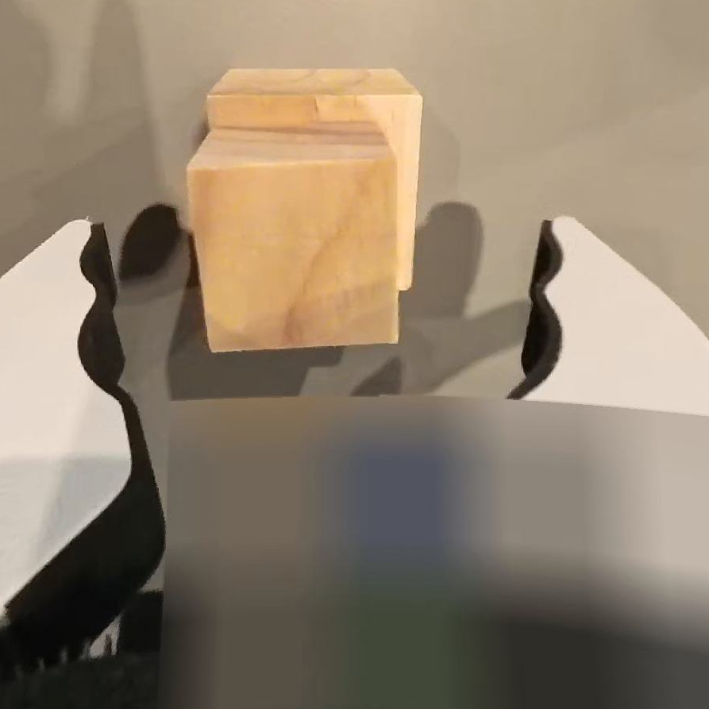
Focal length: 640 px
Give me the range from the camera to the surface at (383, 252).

around 123 mm

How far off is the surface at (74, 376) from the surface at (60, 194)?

around 137 mm

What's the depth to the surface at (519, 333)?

around 238 mm

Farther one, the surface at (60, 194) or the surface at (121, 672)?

the surface at (60, 194)

